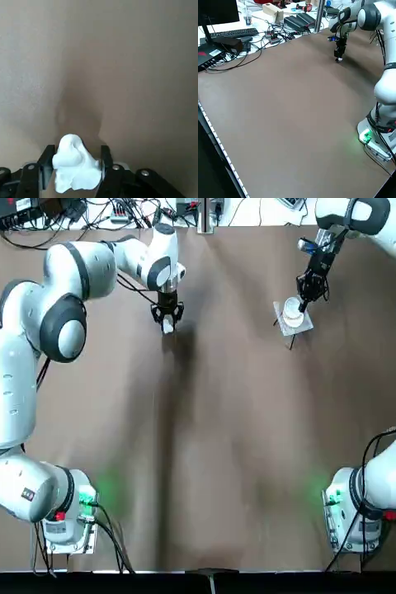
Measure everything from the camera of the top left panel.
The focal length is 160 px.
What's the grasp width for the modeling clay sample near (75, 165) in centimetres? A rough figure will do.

Roughly 4 cm.

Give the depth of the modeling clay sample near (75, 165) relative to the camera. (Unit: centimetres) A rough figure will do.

13 cm from the camera.

